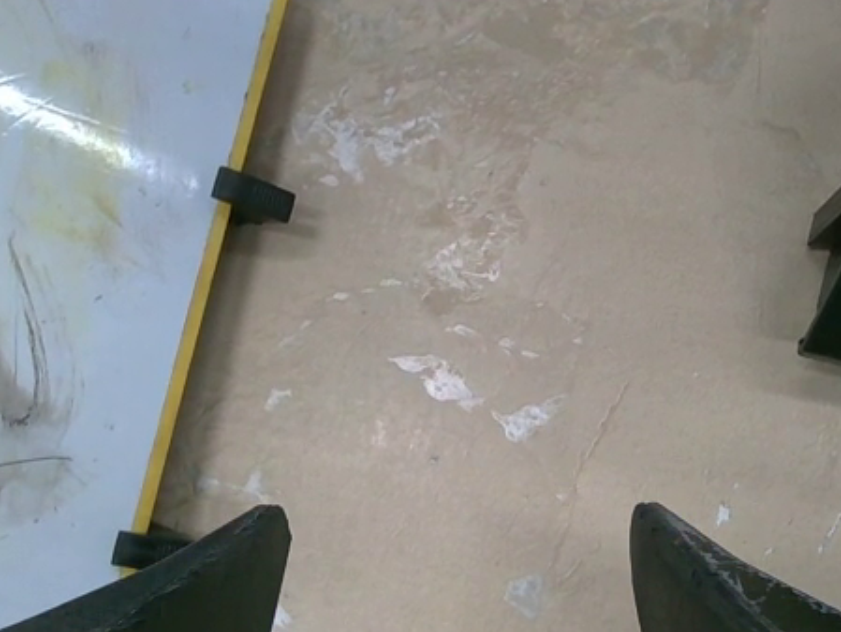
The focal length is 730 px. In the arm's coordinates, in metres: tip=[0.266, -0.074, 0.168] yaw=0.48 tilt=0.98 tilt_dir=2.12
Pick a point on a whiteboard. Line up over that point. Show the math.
Whiteboard: at (72, 81)
Where the gripper would land: (511, 514)
Gap right in the picture: about -0.160 m
Gap up in the picture: about 0.161 m
Picture right, in the arm's axes = (cos(yaw), sin(yaw)) = (cos(0.48), sin(0.48)) = (0.887, 0.462)
Picture up, in the arm's axes = (-sin(yaw), cos(yaw)) = (-0.462, 0.887)
Move = gap right * picture right + gap up * picture up = -0.160 * (0.887, 0.462) + 0.161 * (-0.462, 0.887) = (-0.216, 0.069) m
New position = tip + move = (0.266, -0.074) + (-0.216, 0.069) = (0.050, -0.005) m
Length of the move = sqrt((-0.216)^2 + 0.069^2) = 0.227 m
Lined up to begin with (within 0.02 m)? 0.227 >= 0.02, so no
